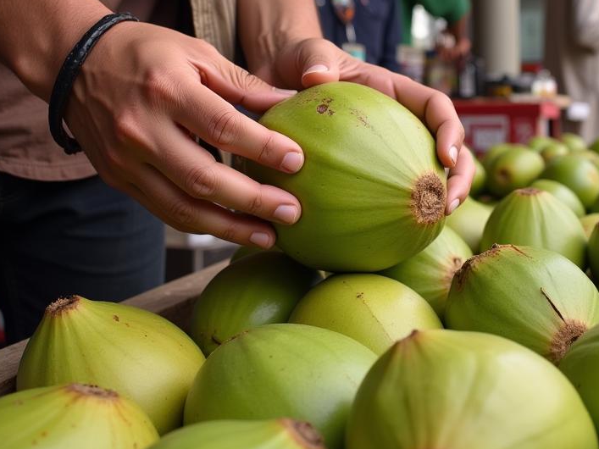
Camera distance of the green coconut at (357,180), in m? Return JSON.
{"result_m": 0.941}

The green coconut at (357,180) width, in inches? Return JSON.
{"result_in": 6.1}

